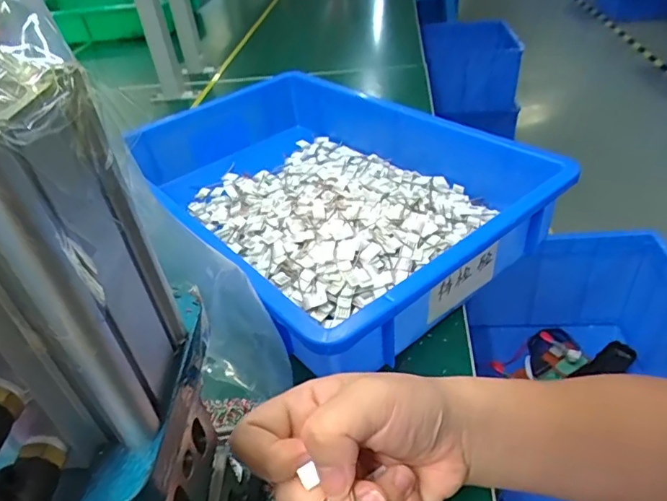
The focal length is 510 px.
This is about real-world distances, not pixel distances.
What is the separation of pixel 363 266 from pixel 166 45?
569 millimetres

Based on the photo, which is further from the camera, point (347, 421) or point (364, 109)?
point (364, 109)

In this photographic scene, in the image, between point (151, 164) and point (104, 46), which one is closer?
point (151, 164)

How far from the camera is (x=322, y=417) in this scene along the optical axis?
0.227m

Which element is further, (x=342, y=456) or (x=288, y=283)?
(x=288, y=283)

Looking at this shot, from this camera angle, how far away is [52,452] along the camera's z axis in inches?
5.59

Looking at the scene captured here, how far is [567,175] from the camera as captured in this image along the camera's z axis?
0.435m

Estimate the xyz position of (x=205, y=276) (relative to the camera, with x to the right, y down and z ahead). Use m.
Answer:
(-0.099, 0.020, 0.396)

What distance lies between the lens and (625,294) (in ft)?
3.392

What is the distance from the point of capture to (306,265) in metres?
0.442

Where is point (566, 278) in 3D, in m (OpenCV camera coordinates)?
(0.464, 0.055, 1.014)

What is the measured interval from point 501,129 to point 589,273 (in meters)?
1.252

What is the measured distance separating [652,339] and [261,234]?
0.849 meters

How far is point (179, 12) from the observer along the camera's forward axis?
2.885 feet

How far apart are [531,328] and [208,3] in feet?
4.693

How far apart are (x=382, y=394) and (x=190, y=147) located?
48.6 cm

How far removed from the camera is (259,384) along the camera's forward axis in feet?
1.255

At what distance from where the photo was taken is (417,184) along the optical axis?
0.531 m

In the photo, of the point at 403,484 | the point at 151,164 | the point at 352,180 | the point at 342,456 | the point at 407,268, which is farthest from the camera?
the point at 151,164

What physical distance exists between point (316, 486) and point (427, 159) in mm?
423

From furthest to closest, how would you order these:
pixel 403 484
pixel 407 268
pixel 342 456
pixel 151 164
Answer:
pixel 151 164, pixel 407 268, pixel 403 484, pixel 342 456

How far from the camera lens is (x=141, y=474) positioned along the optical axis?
150 millimetres

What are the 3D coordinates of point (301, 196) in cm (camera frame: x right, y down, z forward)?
(-3.4, -5.6, 52.8)
